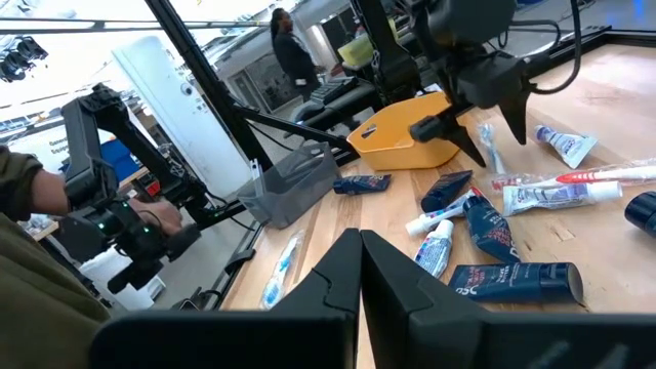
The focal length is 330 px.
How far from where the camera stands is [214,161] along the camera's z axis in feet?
13.328

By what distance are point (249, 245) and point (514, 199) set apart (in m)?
0.484

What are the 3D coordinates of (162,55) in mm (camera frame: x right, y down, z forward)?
(-1870, -1464, 3714)

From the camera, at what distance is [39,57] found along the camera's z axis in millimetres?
3308

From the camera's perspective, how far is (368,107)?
3.969 ft

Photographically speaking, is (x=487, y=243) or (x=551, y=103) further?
(x=551, y=103)

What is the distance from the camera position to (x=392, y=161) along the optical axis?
1.920 feet

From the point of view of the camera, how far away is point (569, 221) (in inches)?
12.04

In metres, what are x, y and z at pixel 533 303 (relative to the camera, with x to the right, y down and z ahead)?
(0.160, 0.092, 0.256)

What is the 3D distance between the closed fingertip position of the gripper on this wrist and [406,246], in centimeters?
30.9

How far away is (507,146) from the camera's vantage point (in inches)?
18.77

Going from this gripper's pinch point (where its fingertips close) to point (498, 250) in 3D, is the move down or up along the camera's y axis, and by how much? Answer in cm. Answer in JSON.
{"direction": "down", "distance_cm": 3.9}

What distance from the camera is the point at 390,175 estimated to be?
1.892ft

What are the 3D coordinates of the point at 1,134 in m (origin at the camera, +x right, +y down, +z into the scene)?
(-3.109, -0.486, 3.134)

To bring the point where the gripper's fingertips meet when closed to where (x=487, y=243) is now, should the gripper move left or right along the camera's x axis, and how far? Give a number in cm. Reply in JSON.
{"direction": "right", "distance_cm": 13.4}

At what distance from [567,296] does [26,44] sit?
4637 mm

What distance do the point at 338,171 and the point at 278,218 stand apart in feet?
0.537

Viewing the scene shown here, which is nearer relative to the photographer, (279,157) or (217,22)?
(279,157)

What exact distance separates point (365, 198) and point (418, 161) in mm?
108

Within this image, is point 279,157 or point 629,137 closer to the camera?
point 629,137

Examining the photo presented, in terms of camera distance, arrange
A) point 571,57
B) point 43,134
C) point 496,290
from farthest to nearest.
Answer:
1. point 43,134
2. point 571,57
3. point 496,290

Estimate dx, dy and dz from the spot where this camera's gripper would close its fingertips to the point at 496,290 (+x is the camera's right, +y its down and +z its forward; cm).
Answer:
(12.3, 6.4, 15.3)

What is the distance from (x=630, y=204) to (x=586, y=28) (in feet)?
1.993

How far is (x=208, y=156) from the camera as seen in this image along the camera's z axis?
4028 millimetres

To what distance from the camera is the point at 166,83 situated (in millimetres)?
3770

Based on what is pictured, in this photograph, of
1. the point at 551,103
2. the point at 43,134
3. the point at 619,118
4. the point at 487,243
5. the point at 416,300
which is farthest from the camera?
the point at 43,134

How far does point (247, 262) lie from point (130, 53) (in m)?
3.874
